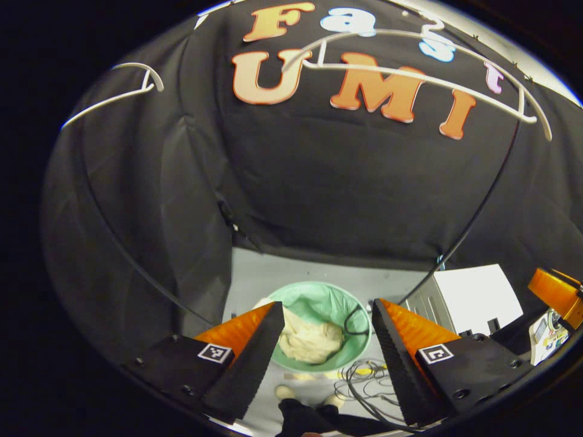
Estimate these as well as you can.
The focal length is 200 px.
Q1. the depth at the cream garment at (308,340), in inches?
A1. ~29.4 in

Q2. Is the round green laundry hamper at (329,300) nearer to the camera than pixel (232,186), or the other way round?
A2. the round green laundry hamper at (329,300)

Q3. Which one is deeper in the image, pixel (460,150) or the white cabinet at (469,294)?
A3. pixel (460,150)

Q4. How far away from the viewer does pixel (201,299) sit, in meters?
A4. ~0.838 m

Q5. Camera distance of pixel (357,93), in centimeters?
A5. ~55.2 cm

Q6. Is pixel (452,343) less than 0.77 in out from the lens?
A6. nope

